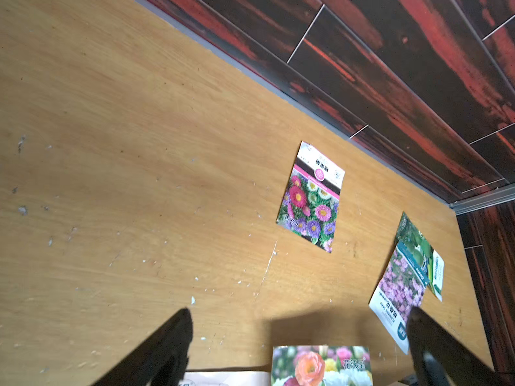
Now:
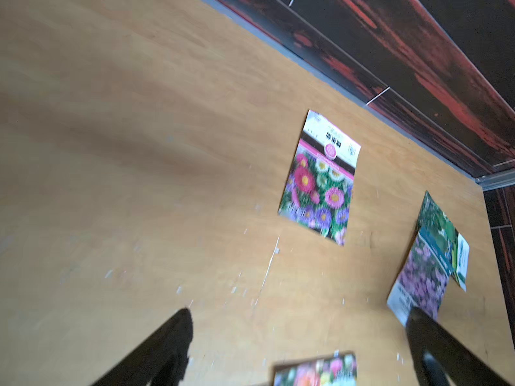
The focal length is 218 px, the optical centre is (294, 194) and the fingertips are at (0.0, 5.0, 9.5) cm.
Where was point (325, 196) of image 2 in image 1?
[315, 211]
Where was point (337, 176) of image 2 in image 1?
[325, 195]
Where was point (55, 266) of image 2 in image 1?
[105, 252]
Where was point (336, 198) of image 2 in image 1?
[324, 213]
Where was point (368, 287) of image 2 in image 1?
[352, 291]
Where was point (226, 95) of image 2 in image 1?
[236, 128]
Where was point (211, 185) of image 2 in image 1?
[223, 197]
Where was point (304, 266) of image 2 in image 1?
[297, 267]
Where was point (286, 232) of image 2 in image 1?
[282, 238]
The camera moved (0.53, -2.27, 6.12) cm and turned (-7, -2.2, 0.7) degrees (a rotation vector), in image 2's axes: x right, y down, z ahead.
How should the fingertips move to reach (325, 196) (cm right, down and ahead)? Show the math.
In image 1: (315, 211)
Lens distortion: small, but non-square pixels can throw off triangulation
Estimated depth ≈ 32.2 cm
Right of the camera = (x − centre x) × depth / focal length = (325 − 294) × 32.2 / 218 = 4.6 cm
Down from the camera = (y − centre y) × depth / focal length = (196 − 194) × 32.2 / 218 = 0.3 cm
Offset = (right, down, depth) − fingertips = (4.6, 0.3, 32.2) − (0.0, 5.0, 9.5) = (4.6, -4.7, 22.7) cm
Would closing now pinch that exact spot? no
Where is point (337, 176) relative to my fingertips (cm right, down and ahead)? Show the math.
In image 1: (325, 195)
Lens distortion: small
With the camera's turn undone = (325, 195) rotated by (7, 2.2, -0.7) degrees = (334, 168)
Disparity in y = 168 − 176 = -8 px, too small to triangulate
Estimated depth ≈ 34.4 cm
Right of the camera ≈ 6.7 cm
Down from the camera ≈ -2.7 cm
Offset = (right, down, depth) − fingertips = (6.7, -2.7, 34.4) − (0.0, 5.0, 9.5) = (6.7, -7.7, 24.9) cm
Would closing now pinch that exact spot? no
